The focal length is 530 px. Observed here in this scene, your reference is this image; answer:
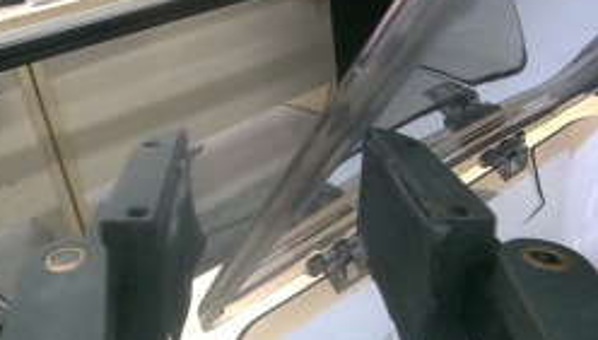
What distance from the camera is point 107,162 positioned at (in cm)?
137.7

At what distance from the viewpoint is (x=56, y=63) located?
3.941 ft

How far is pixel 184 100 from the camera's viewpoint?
1.47 m

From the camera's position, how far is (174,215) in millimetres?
84

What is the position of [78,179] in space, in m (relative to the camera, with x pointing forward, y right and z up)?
(1.335, -0.589, -0.027)

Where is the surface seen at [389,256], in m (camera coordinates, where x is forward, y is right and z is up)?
(0.092, 0.015, -0.014)

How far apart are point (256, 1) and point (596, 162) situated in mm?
1361

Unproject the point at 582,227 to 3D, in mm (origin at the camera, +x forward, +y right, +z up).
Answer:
(302, 148, -30)

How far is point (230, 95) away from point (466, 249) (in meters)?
1.53

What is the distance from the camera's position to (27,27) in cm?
89.1

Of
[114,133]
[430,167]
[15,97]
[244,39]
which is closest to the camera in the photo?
[430,167]

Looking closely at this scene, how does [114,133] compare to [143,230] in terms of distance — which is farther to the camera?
[114,133]

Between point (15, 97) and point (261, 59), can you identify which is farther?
point (261, 59)

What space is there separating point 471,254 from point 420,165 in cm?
2.0

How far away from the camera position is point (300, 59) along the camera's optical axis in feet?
5.60

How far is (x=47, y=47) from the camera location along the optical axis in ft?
2.72

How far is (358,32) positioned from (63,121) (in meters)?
0.79

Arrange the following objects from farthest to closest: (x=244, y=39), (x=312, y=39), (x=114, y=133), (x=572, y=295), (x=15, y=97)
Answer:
(x=312, y=39)
(x=244, y=39)
(x=114, y=133)
(x=15, y=97)
(x=572, y=295)

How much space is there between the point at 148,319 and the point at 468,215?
4.8cm

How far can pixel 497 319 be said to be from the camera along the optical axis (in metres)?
0.07

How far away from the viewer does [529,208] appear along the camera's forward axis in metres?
0.27

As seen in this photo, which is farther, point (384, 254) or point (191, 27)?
point (191, 27)

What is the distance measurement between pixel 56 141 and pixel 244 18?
2.106ft
